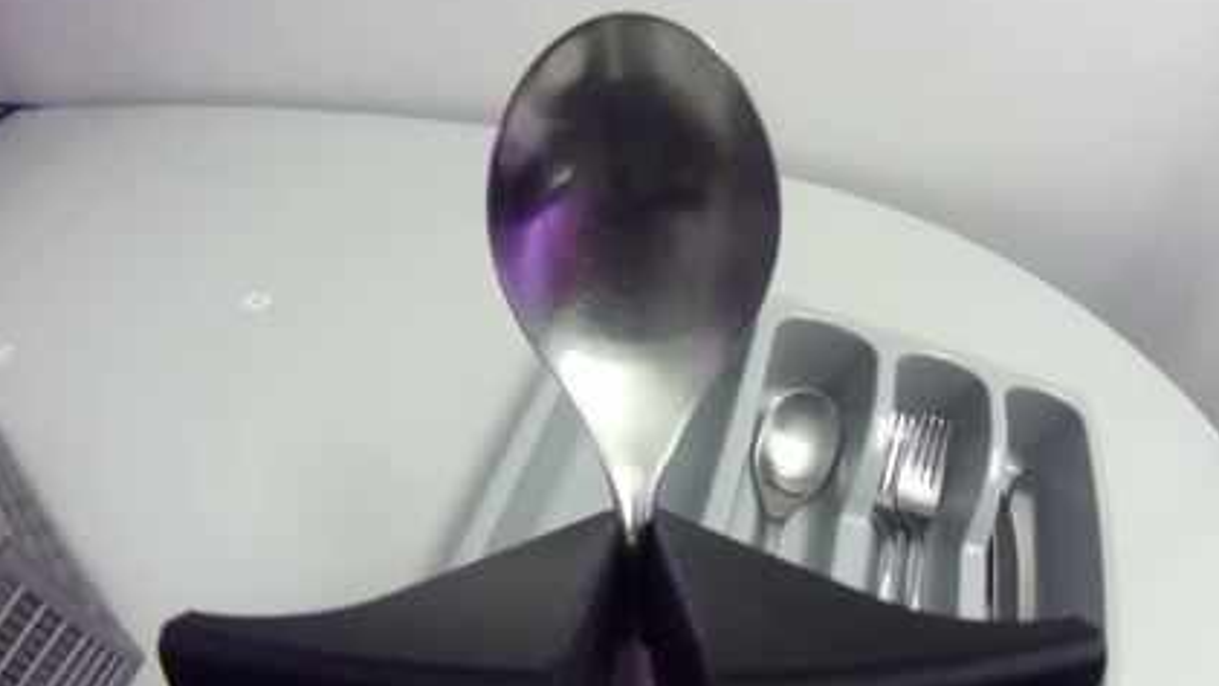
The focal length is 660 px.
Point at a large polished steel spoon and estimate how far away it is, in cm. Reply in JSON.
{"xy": [632, 183], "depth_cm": 9.2}
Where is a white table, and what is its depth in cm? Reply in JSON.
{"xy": [233, 209], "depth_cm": 44.7}
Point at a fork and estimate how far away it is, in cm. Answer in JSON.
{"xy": [907, 479], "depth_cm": 31.6}
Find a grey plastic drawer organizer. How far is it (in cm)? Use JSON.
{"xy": [1072, 421], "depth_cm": 30.8}
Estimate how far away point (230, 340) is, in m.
0.35
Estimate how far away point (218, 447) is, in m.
0.30
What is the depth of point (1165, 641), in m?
0.27
